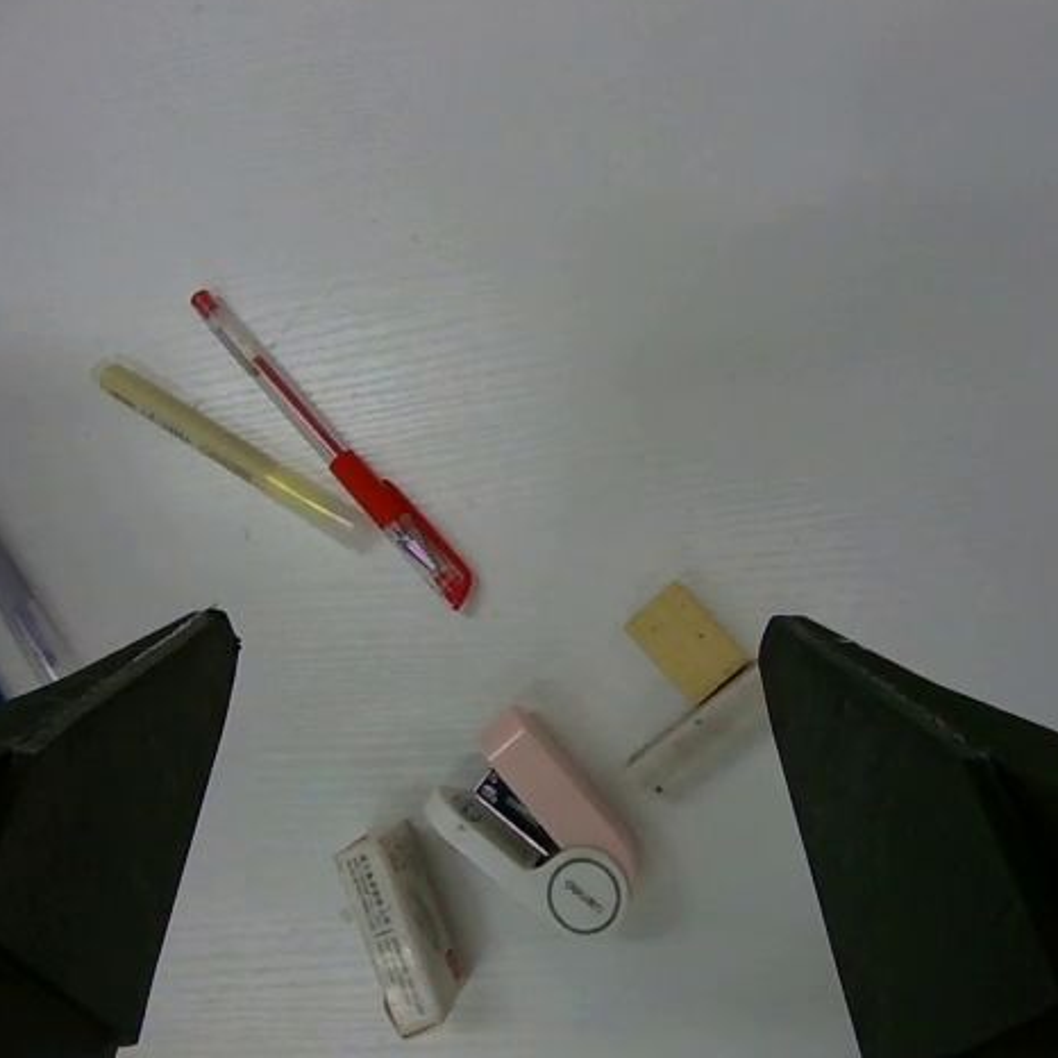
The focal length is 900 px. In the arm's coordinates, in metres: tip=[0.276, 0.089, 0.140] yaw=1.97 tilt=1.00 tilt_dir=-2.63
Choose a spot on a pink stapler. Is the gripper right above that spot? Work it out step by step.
Pink stapler: at (532, 825)
Going straight down, the gripper lands at: (578, 631)
Error right in the image ≈ -0.013 m
Error up in the image ≈ -0.056 m
Image right, in the arm's axes = (cos(yaw), sin(yaw)) = (cos(1.97), sin(1.97)) = (-0.389, 0.921)
Image up, in the arm's axes = (-sin(yaw), cos(yaw)) = (-0.921, -0.389)
Move = error right × image right + error up × image up = -0.013 × (-0.389, 0.921) + (-0.056) × (-0.921, -0.389) = (0.057, 0.010) m
New position = tip + move = (0.276, 0.089) + (0.057, 0.010) = (0.333, 0.099) m
Length of the move = √(0.057² + 0.010²) = 0.058 m
Lined up (within 0.02 m)? 0.058 ≥ 0.02, so no
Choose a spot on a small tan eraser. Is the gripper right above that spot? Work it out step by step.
Small tan eraser: at (673, 627)
Going straight down, the gripper lands at: (578, 631)
Error right in the image ≈ 0.030 m
Error up in the image ≈ 0.001 m
Image right, in the arm's axes = (cos(yaw), sin(yaw)) = (cos(1.97), sin(1.97)) = (-0.389, 0.921)
Image up, in the arm's axes = (-sin(yaw), cos(yaw)) = (-0.921, -0.389)
Move = error right × image right + error up × image up = 0.030 × (-0.389, 0.921) + 0.001 × (-0.921, -0.389) = (-0.013, 0.027) m
New position = tip + move = (0.276, 0.089) + (-0.013, 0.027) = (0.263, 0.116) m
Length of the move = √((-0.013)² + 0.027²) = 0.030 m
Lined up (within 0.02 m)? 0.030 ≥ 0.02, so no
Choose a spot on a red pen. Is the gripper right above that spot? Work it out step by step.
Red pen: at (380, 500)
Going straight down, the gripper lands at: (578, 631)
Error right in the image ≈ -0.063 m
Error up in the image ≈ 0.043 m
Image right, in the arm's axes = (cos(yaw), sin(yaw)) = (cos(1.97), sin(1.97)) = (-0.389, 0.921)
Image up, in the arm's axes = (-sin(yaw), cos(yaw)) = (-0.921, -0.389)
Move = error right × image right + error up × image up = -0.063 × (-0.389, 0.921) + 0.043 × (-0.921, -0.389) = (-0.015, -0.075) m
New position = tip + move = (0.276, 0.089) + (-0.015, -0.075) = (0.261, 0.014) m
Length of the move = √((-0.015)² + (-0.075)²) = 0.076 m
Lined up (within 0.02 m)? 0.076 ≥ 0.02, so no
